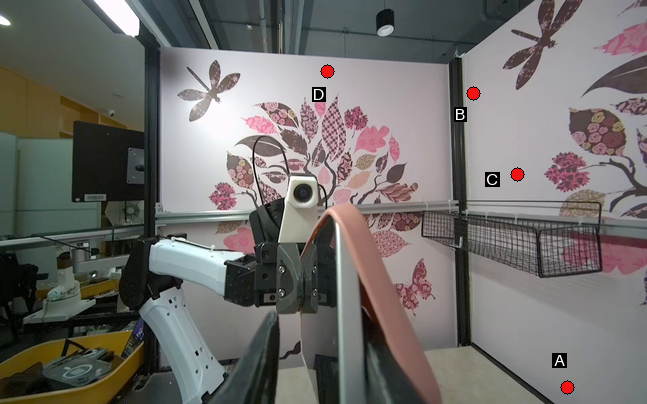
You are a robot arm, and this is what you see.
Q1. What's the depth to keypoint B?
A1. About 0.770 meters

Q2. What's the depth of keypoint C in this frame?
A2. About 0.636 meters

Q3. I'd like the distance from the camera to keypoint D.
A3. About 0.795 meters

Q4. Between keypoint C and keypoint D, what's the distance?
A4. About 0.655 meters

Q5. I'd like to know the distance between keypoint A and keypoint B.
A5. About 0.783 meters

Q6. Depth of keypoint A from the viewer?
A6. About 0.536 meters

